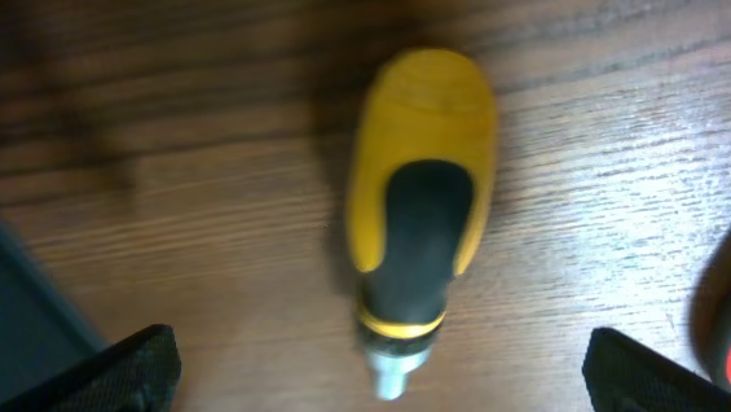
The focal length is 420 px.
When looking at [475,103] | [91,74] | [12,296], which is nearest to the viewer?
[475,103]

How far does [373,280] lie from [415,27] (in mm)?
57

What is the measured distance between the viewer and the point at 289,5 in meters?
0.092

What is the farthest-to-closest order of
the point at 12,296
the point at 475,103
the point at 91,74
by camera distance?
the point at 12,296, the point at 91,74, the point at 475,103

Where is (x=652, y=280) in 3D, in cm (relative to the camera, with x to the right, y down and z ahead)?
(8.4, 2.2, 12.0)

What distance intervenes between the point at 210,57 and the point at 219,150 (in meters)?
0.024

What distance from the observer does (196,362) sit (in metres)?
0.162

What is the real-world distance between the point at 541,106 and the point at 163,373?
10.4 centimetres

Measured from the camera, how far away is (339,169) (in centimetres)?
11.2

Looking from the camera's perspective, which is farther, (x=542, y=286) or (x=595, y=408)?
(x=542, y=286)

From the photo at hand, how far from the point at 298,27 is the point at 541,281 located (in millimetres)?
98

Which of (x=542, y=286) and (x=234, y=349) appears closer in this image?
(x=542, y=286)

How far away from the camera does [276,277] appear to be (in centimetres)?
13.5

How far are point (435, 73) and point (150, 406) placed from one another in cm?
8.7

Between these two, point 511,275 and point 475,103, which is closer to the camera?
point 475,103

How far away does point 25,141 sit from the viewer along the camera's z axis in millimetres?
118

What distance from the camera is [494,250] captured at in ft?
0.395

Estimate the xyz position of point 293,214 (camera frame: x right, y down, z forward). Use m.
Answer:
(-0.021, 0.002, 0.121)

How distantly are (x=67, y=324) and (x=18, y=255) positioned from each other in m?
0.031

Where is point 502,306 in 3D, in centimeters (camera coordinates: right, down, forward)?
(4.3, 3.2, 13.1)

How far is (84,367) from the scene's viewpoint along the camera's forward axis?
0.242 feet

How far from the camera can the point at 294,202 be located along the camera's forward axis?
119mm

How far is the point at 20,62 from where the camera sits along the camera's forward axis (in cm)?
10.6
